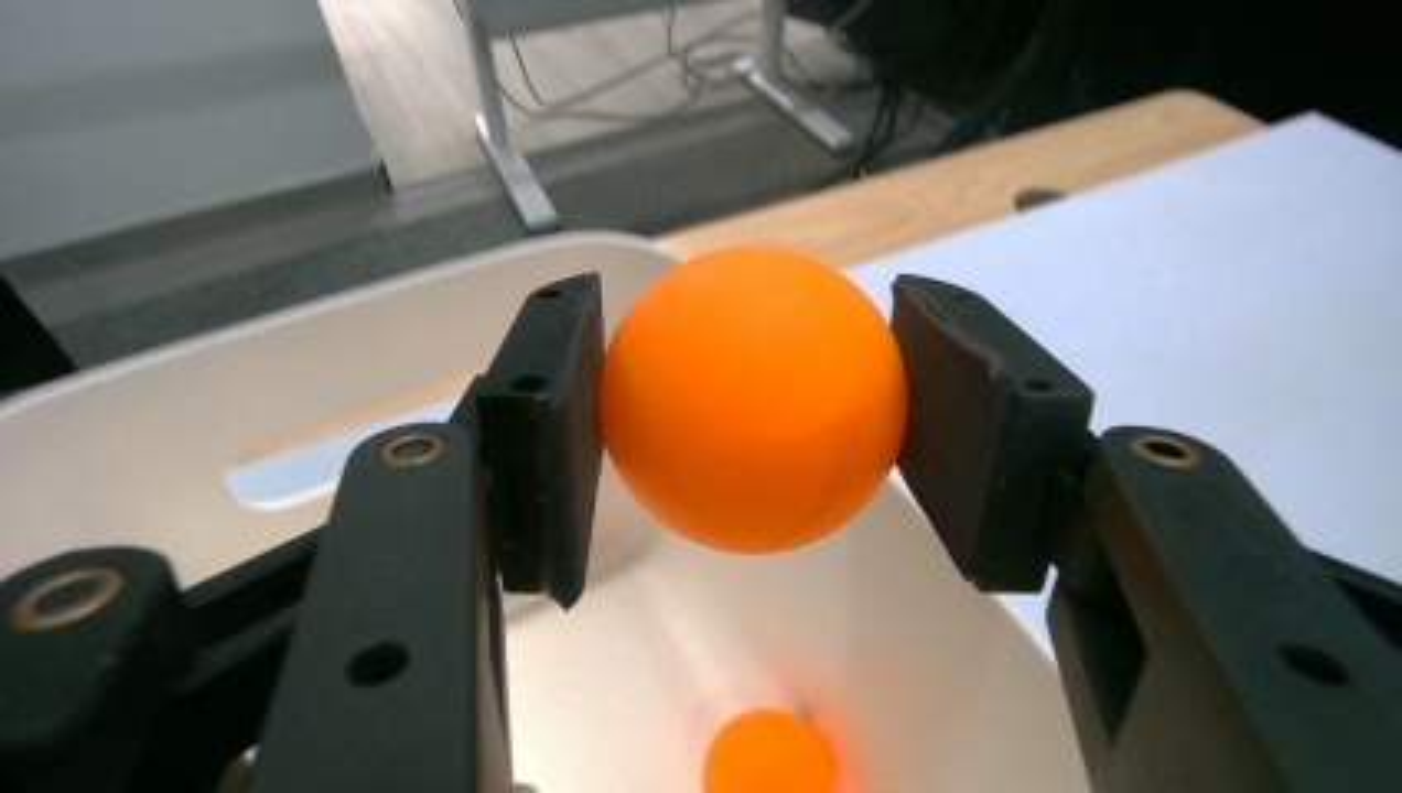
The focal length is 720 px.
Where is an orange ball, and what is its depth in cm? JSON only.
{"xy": [772, 755], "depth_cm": 22.7}
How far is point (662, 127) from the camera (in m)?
1.926
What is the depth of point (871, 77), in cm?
213.2
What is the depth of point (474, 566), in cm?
6.1
